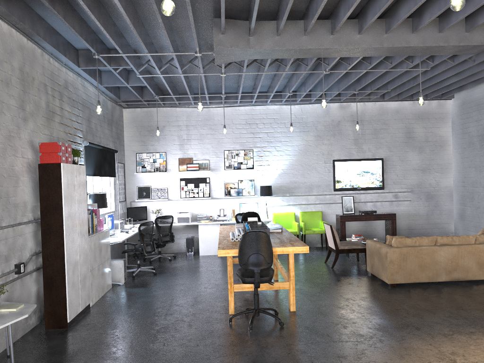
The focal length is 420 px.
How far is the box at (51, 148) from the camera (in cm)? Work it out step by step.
Endpoints: (39, 147), (66, 147)
Physical size ≈ 33.7 cm
Apparent size = 66 − 39 = 27 px
Distance = focal length × physical size ÷ apparent size = 420 × 33.7 ÷ 27 = 524.2 cm
